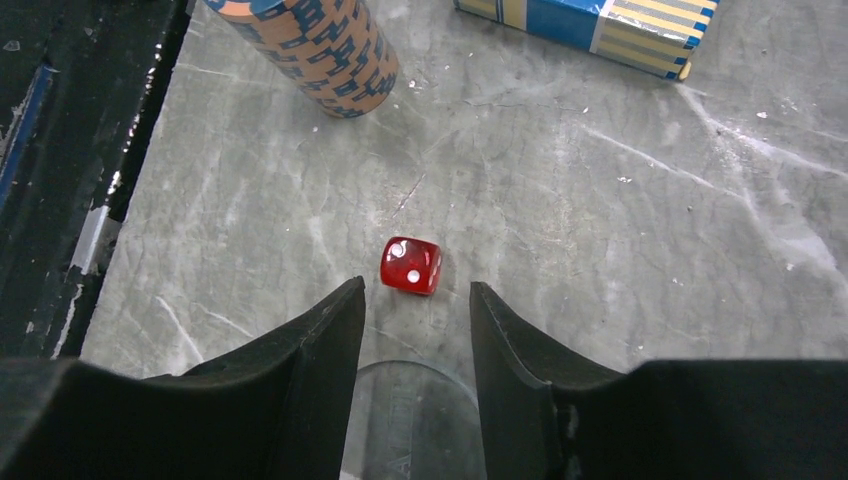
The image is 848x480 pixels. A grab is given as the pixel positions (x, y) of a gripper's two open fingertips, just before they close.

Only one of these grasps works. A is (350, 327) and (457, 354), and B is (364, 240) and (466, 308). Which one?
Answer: B

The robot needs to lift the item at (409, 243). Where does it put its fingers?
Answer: [[363, 259], [470, 277]]

